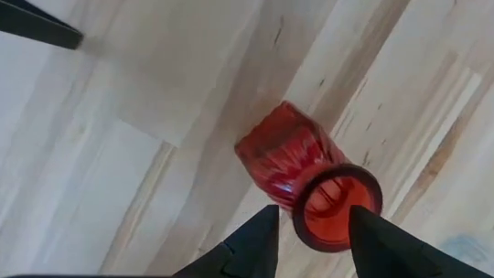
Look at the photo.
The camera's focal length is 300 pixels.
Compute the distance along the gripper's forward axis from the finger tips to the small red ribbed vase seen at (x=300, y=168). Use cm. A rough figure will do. about 3 centimeters
